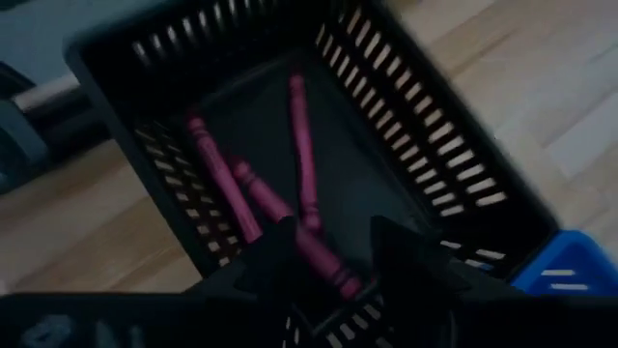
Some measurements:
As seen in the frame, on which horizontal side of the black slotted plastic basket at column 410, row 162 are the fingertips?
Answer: left
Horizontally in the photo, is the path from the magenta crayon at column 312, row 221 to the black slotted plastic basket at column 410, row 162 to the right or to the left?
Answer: right
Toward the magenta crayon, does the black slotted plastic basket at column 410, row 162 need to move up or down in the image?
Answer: down
